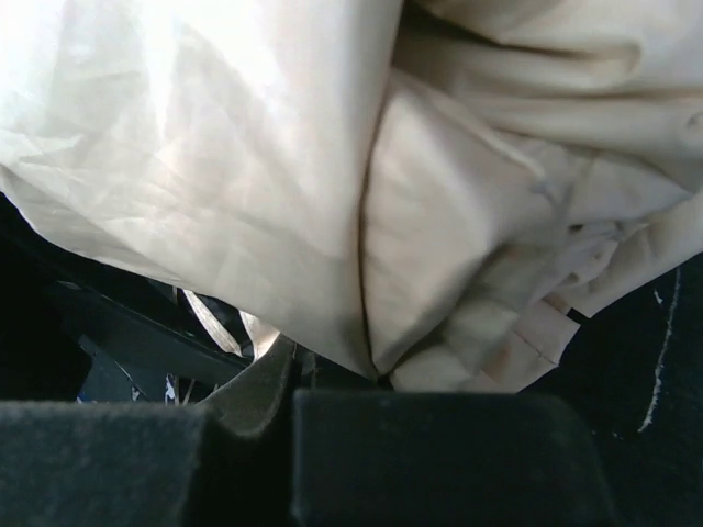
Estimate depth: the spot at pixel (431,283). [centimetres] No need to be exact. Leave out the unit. 8
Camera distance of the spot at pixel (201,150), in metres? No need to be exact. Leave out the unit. 0.09
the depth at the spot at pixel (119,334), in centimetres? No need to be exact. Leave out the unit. 16
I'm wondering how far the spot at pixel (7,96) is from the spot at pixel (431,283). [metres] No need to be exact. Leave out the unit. 0.09
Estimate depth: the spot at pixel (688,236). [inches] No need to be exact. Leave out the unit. 3
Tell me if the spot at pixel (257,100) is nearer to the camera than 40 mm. no
